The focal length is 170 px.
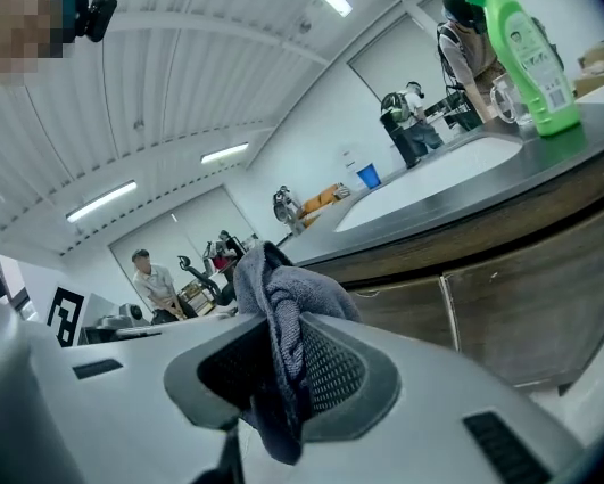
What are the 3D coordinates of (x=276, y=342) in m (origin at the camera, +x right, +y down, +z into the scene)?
(-0.014, 0.061, 0.097)

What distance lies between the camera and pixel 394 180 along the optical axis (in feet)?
1.60

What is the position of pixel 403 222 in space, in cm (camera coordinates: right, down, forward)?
(14.4, -2.6, 22.9)

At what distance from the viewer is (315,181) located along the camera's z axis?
13.210 ft

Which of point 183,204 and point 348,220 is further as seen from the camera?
point 183,204

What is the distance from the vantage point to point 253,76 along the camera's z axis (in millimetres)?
1930

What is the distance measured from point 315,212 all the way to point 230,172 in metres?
3.25

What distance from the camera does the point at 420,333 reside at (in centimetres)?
28.9

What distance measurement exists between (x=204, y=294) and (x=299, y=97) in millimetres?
4812

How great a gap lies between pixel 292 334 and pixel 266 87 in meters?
3.64

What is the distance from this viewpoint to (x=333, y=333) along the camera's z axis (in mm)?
79

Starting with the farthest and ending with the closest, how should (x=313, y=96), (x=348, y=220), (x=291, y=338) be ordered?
(x=313, y=96) → (x=348, y=220) → (x=291, y=338)

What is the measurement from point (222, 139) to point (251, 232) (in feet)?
9.08

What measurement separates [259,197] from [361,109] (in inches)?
145.49

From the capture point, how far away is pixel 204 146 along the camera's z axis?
8.785 ft

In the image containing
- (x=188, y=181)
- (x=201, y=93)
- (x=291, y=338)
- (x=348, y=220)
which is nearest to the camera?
(x=291, y=338)

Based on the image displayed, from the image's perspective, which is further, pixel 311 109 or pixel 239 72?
pixel 311 109

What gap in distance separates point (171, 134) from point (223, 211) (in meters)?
2.68

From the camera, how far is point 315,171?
3888 mm

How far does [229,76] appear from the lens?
1.66 metres

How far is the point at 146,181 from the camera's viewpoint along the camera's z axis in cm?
242.8

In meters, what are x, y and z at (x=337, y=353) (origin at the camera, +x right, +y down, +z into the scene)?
(0.017, 0.052, 0.074)

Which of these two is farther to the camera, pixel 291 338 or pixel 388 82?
pixel 388 82
